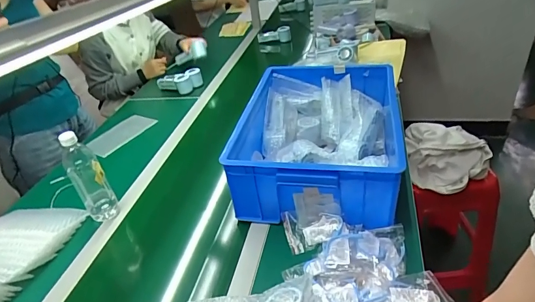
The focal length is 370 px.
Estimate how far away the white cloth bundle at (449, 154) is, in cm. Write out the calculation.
Edge pixels: (406, 155), (492, 155)
Actual size ~ 26.3 cm
Size in the image = 492 - 406 = 86 px
Depth = focal length * actual size / size in the image = 370 * 26.3 / 86 = 113.2 cm
